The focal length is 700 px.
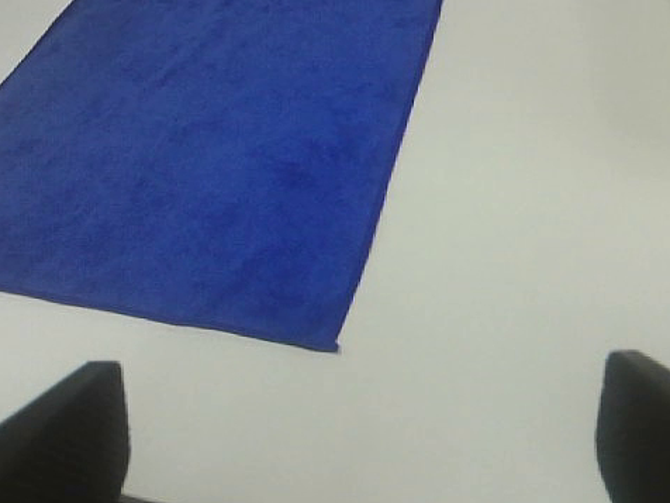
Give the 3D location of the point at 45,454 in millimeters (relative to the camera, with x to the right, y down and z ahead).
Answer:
(-37, 26, 93)

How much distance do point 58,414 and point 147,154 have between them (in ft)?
1.41

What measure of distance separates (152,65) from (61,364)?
262 mm

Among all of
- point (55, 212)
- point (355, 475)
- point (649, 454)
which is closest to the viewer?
point (649, 454)

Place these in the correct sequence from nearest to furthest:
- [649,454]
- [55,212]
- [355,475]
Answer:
[649,454] → [355,475] → [55,212]

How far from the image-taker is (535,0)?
59.8 cm

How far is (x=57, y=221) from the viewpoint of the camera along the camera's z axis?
0.47 m

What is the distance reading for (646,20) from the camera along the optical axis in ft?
1.88

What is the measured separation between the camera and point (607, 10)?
0.58 m

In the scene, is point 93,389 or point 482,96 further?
point 482,96

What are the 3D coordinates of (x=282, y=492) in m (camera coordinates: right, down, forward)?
(-0.026, 0.121, 0.364)

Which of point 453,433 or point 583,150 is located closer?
point 453,433

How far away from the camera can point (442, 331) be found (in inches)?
16.22

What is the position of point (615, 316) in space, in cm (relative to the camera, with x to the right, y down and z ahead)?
(16.4, 3.8, 40.9)

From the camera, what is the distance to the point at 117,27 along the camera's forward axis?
599mm

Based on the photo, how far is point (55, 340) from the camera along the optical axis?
0.42 meters

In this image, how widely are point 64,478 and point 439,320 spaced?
33.3 centimetres

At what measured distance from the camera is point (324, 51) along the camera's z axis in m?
0.57

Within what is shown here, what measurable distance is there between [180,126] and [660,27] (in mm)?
394

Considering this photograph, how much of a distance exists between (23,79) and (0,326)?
0.745 feet

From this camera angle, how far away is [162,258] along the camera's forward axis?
0.45m

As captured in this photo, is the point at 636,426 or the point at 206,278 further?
the point at 206,278

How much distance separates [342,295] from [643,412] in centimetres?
32.9
